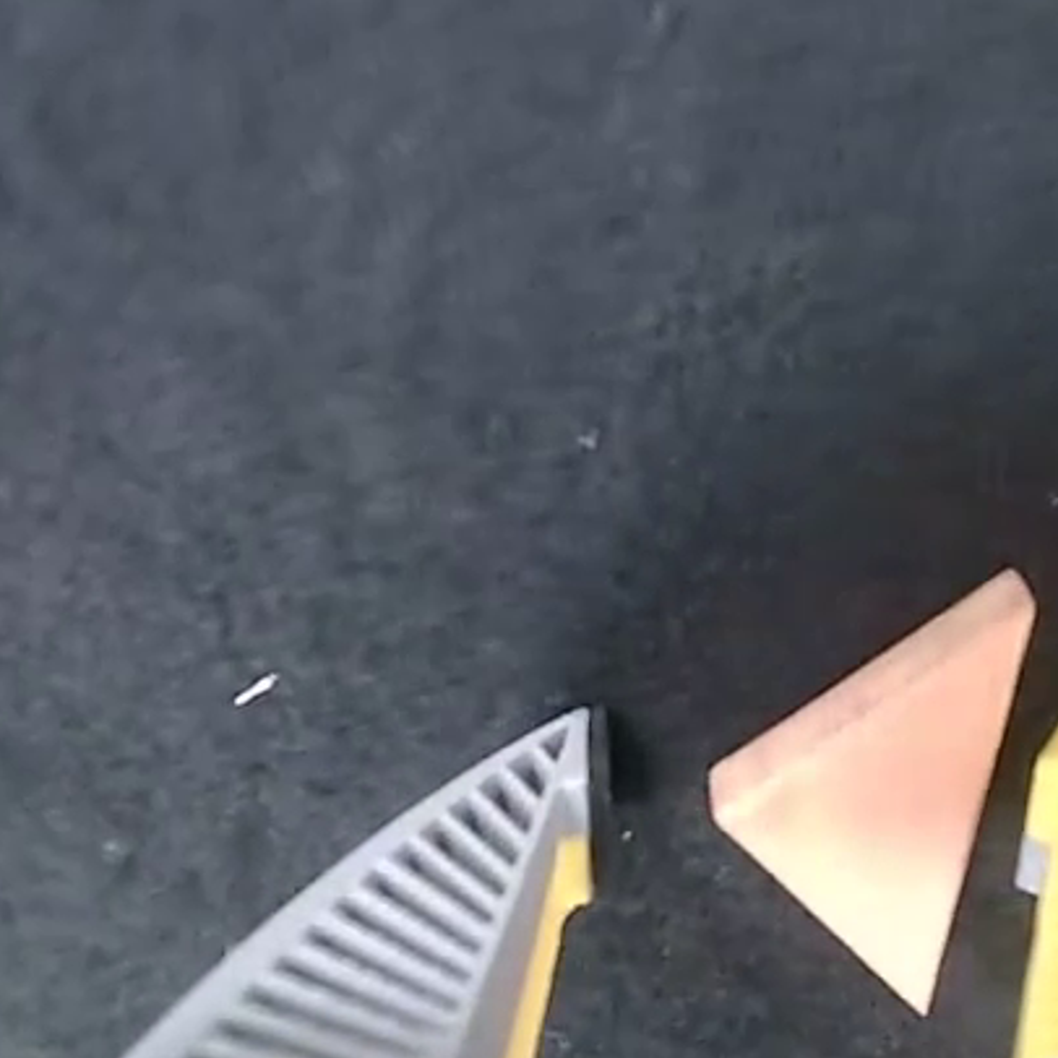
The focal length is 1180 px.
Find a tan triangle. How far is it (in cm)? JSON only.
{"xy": [879, 785], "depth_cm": 11.1}
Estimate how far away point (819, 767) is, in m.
0.110
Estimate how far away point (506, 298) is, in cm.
9.1
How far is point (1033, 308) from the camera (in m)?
0.090
